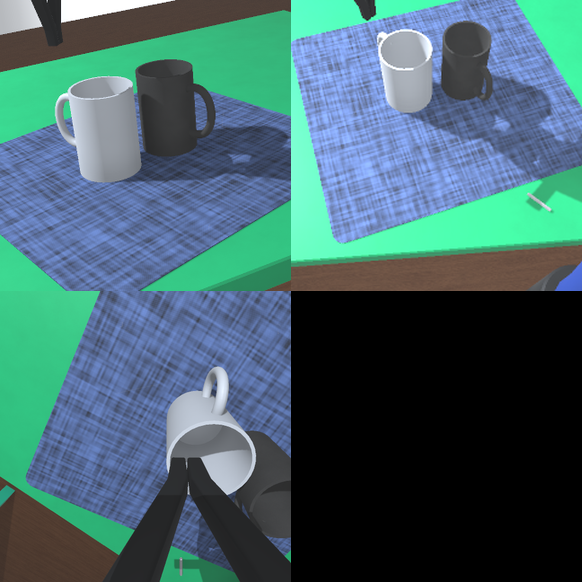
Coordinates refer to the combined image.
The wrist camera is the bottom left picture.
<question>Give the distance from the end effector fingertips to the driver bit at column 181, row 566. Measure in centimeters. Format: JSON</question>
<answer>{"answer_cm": 33.6}</answer>
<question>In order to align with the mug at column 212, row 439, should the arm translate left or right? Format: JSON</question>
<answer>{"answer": "right"}</answer>
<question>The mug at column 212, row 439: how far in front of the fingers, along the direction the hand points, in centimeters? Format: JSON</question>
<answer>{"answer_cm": 16.1}</answer>
